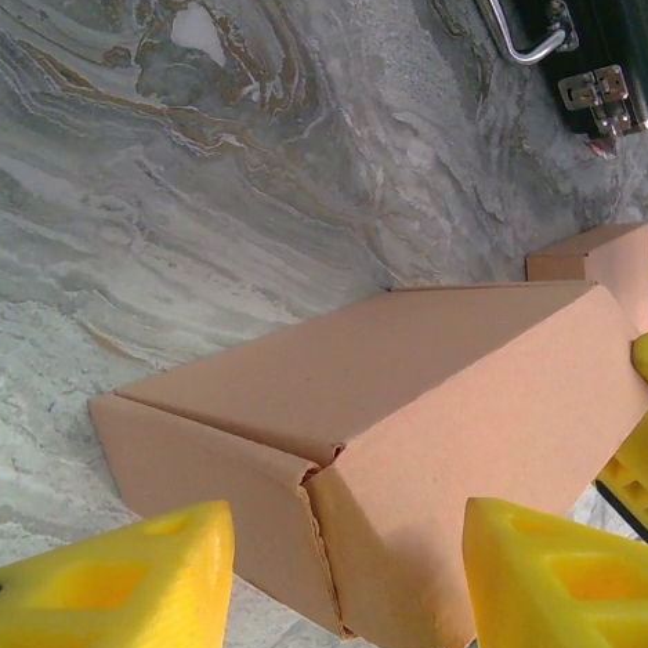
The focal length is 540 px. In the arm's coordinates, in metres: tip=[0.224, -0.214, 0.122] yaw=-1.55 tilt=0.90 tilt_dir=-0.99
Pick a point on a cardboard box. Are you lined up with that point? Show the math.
Cardboard box: at (348, 429)
Where the gripper would land if it went straight down: (270, 501)
Error right in the image: about 0.015 m
Error up in the image: about 0.013 m
Image right, in the arm's axes = (cos(yaw), sin(yaw)) = (cos(-1.55), sin(-1.55)) = (0.021, -1.000)
Image up, in the arm's axes = (-sin(yaw), cos(yaw)) = (1.000, 0.021)
Move = error right * image right + error up * image up = 0.015 * (0.021, -1.000) + 0.013 * (1.000, 0.021) = (0.013, -0.015) m
Goal = tip + move = (0.224, -0.214) + (0.013, -0.015) = (0.237, -0.229) m
Distance to move = sqrt(0.013^2 + (-0.015)^2) = 0.01985 m
Lined up (within 0.02 m)? 0.01985 < 0.02, so yes
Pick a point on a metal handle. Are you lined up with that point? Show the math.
Metal handle: at (563, 37)
Where the gripper would land if it went straight down: (270, 501)
Error right in the image: about 0.271 m
Error up in the image: about 0.209 m
Image right, in the arm's axes = (cos(yaw), sin(yaw)) = (cos(-1.55), sin(-1.55)) = (0.021, -1.000)
Image up, in the arm's axes = (-sin(yaw), cos(yaw)) = (1.000, 0.021)
Move = error right * image right + error up * image up = 0.271 * (0.021, -1.000) + 0.209 * (1.000, 0.021) = (0.215, -0.267) m
Goal = tip + move = (0.224, -0.214) + (0.215, -0.267) = (0.439, -0.481) m
Distance to move = sqrt(0.215^2 + (-0.267)^2) = 0.343 m
Lined up (within 0.02 m)? 0.343 >= 0.02, so no
